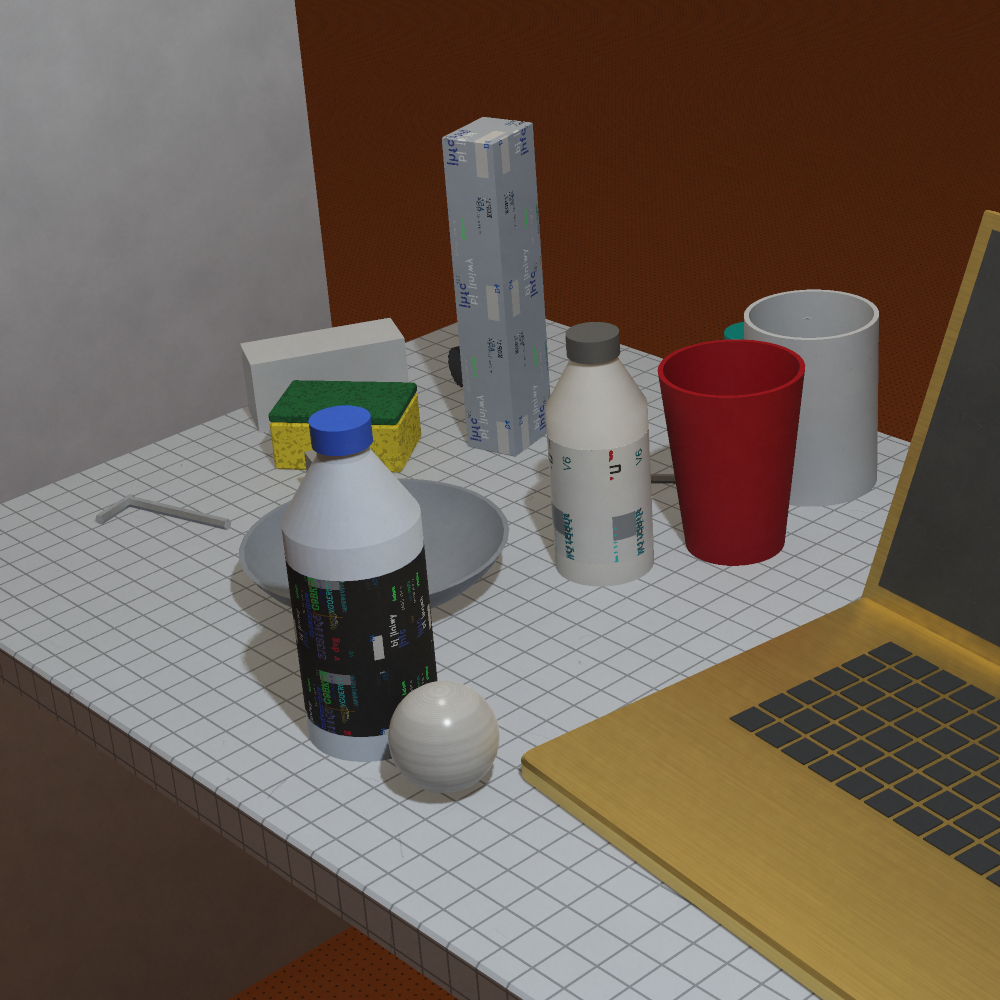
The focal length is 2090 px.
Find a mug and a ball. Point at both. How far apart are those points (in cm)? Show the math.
Mug: pixel (828, 388), depth ~ 123.4 cm
Ball: pixel (443, 737), depth ~ 99.3 cm
Offset in the image plane ~ 28.4 cm
Depth offset = 123.4 - 99.3 = 24.1 cm
Distance = sqrt(offset in the image plane**2 + depth offset**2) = sqrt(28.4**2 + 24.1**2) = 37.2 cm
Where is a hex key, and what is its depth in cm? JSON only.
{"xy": [162, 510], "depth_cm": 131.8}
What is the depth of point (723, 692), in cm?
106.7
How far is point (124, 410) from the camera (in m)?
1.695
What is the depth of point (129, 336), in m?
1.677
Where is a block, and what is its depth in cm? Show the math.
Pixel: (321, 361)
Edges: (246, 388), (406, 361)
Apparent span = sqrt((406 - 246)**2 + (388 - 361)**2) = 162 px
Real span ~ 11.0 cm
Depth = focal length * real span / apparent span = 2090 * 11.0 / 162 = 141.9 cm
